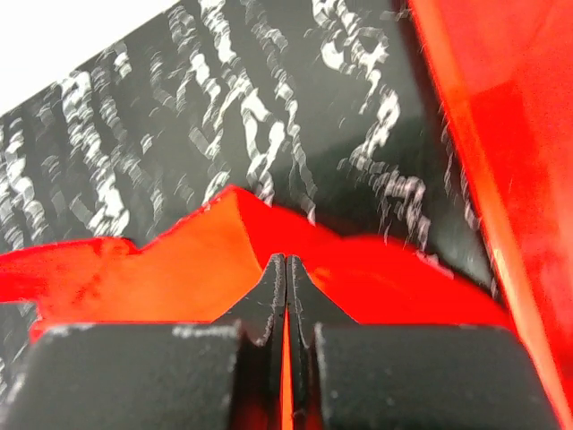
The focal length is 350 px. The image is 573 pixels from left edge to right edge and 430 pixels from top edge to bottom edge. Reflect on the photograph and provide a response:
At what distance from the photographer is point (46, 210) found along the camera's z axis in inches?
17.96

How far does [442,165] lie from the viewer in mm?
292

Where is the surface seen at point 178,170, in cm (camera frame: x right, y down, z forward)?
(-12.2, -5.3, 38.4)

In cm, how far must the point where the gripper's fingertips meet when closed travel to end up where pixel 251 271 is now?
19.5

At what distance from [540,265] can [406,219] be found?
0.105m

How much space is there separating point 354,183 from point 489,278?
13.6 centimetres

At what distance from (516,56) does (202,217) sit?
1.017 feet

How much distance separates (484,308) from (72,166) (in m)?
0.480

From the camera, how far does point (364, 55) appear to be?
1.029ft

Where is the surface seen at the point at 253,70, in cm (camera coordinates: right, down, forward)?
(-3.6, -14.9, 35.1)

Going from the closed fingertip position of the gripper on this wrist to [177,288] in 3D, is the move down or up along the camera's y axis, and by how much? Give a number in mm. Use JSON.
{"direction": "down", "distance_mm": 54}

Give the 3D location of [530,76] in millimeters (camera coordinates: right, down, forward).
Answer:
(185, -109, 267)

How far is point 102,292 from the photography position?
409 mm

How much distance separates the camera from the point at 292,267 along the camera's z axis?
130 millimetres

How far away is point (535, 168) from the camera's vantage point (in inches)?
10.48

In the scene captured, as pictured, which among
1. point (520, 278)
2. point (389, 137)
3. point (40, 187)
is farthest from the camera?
point (40, 187)

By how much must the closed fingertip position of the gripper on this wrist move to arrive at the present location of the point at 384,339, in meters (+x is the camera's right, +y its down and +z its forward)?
(0.011, -0.008, -0.116)

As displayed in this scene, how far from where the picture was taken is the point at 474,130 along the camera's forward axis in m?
0.215

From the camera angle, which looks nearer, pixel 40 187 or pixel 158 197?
pixel 158 197

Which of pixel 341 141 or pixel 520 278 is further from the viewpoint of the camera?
pixel 341 141

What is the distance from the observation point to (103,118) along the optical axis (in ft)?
1.378

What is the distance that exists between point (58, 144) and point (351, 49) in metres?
0.381

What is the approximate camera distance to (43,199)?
458 millimetres

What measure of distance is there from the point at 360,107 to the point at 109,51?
1.030 ft

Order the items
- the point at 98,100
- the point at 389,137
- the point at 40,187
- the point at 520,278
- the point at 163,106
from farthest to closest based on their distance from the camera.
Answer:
the point at 40,187 > the point at 98,100 > the point at 163,106 > the point at 389,137 > the point at 520,278

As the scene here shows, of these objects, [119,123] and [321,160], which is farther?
[119,123]

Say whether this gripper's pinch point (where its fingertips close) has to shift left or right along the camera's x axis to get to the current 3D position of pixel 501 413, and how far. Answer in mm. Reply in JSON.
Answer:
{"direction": "right", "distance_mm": 20}
